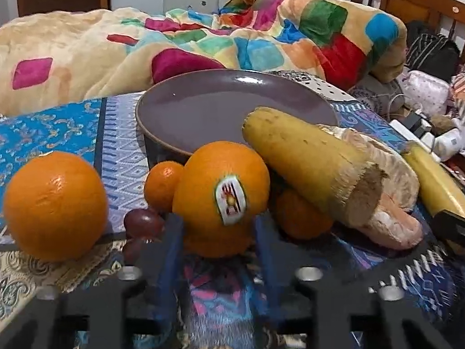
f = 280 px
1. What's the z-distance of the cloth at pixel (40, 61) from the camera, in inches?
about 18.6in
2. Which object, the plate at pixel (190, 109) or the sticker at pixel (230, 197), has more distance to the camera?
the plate
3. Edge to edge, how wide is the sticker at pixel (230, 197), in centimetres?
about 1.3cm
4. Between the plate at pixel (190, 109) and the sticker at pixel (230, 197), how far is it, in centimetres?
about 18.0cm
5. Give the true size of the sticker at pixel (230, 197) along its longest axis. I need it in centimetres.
about 2.0cm
